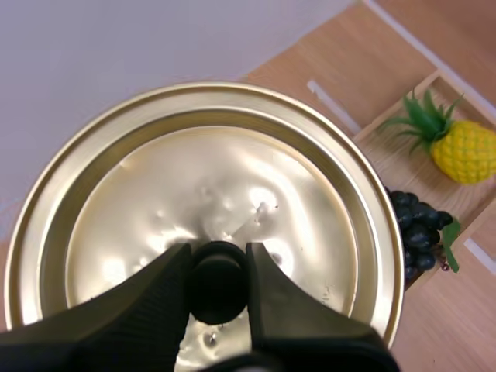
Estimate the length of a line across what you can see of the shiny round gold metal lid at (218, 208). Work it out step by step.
Actual size ~ 17.5 cm
Endpoints: (27, 200), (393, 217)
Size in the image = sqrt((393 - 27)**2 + (217 - 200)**2) = 366 px
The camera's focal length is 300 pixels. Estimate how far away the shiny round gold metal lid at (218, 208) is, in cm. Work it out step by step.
Distance = focal length * actual size / size in the image = 300 * 17.5 / 366 = 14.3 cm
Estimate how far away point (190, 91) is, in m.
0.155
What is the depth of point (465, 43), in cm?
42.1
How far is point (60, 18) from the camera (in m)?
0.385
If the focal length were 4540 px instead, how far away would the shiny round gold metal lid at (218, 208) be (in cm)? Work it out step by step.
Distance = focal length * actual size / size in the image = 4540 * 17.5 / 366 = 217.1 cm
